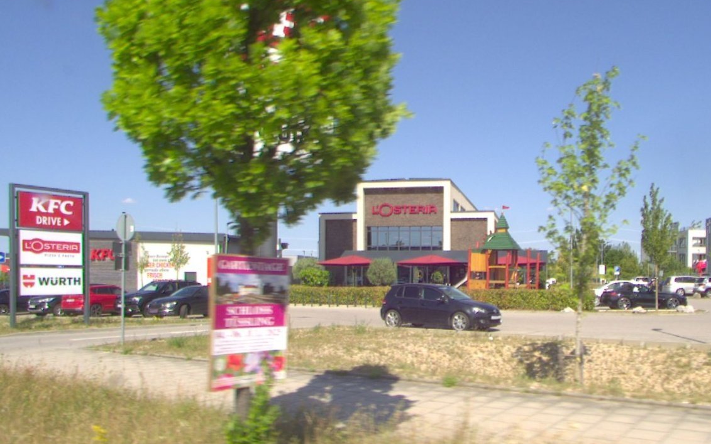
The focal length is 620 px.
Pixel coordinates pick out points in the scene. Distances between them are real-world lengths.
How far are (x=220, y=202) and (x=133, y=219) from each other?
428 inches

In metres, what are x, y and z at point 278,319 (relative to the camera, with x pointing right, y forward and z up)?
(-0.54, 4.42, -0.67)

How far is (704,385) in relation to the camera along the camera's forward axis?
1207cm

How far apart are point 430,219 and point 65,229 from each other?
110 feet

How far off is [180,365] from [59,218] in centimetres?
1288

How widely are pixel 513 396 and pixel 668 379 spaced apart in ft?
24.1

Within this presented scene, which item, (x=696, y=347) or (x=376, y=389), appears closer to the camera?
(x=376, y=389)

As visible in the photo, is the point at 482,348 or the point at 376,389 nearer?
the point at 376,389

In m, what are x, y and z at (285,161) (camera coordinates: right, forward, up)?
(-0.53, 4.93, 0.44)

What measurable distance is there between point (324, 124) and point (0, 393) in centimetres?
604

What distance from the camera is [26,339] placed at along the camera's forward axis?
16650 millimetres

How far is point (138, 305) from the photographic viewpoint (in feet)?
100

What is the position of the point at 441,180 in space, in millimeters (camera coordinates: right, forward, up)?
(7137, 50947, 3293)

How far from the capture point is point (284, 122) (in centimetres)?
381

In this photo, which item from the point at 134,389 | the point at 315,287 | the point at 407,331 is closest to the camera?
the point at 134,389

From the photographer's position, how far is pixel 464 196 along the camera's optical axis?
59605 mm

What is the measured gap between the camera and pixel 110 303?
32956 mm

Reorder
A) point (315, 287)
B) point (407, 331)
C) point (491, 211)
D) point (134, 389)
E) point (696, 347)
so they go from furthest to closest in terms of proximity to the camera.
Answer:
point (491, 211)
point (315, 287)
point (407, 331)
point (696, 347)
point (134, 389)

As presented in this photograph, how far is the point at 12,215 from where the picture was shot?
68.4ft

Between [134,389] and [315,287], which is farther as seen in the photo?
[315,287]

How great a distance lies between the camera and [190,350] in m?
13.0

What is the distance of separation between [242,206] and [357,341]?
11.9 meters

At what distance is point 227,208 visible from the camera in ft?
13.7
